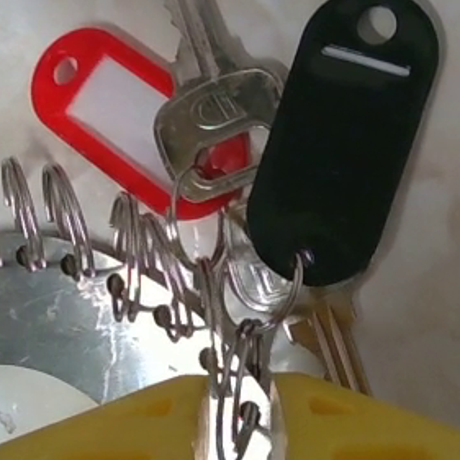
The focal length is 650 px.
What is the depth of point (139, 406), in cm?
7.9
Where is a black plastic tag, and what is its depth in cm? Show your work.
Location: (356, 95)
Edges: (278, 113), (408, 157)
Size in the image = sqrt((408 - 278)^2 + (157 - 113)^2) = 137 px
Real size ≈ 2.2 cm
Distance from the camera = focal length * real size / size in the image = 650 * 2.2 / 137 = 10.4 cm
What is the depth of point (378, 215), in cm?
10.1
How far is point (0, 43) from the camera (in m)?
0.139
